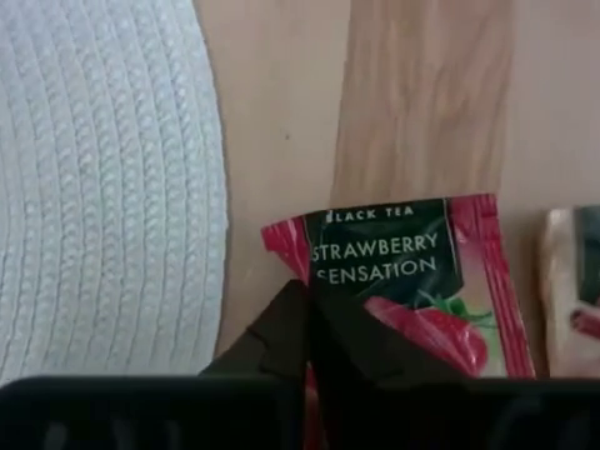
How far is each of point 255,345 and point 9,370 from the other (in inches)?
3.01

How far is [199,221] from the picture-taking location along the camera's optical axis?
10.2 centimetres

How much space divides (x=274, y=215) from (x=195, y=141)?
0.028m

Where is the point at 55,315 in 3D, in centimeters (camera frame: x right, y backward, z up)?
(-6.3, -10.0, -2.3)

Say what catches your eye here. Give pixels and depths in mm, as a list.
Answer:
- red tea sachet (408, 294): 98 mm

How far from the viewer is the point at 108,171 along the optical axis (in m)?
0.101

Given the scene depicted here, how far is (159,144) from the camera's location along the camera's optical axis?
0.101m

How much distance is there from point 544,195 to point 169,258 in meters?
0.099

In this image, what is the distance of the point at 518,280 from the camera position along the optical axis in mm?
109

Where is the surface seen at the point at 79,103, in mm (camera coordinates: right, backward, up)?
(-57, -100, 31)

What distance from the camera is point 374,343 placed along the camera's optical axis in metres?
0.070

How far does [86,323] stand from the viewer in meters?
0.100

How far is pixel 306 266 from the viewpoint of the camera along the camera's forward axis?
0.331 feet

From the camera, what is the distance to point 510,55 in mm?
109

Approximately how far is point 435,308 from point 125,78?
9.6 centimetres
